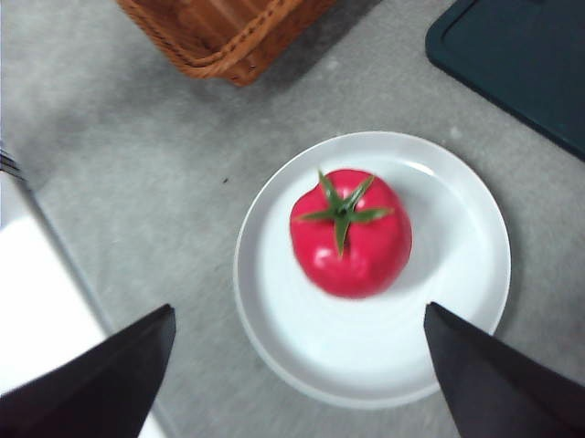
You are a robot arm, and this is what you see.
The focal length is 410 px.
* **farther item, the spot at 415,178 vs the spot at 26,37:** The spot at 26,37
* **greater camera distance (the spot at 15,325, the plate at 457,301):** The spot at 15,325
* **the spot at 32,26-the spot at 502,164 closer to camera:** The spot at 502,164
* **the spot at 209,126 camera depth:** 382 mm
* **the plate at 457,301 distance from the spot at 502,164:** 101 mm
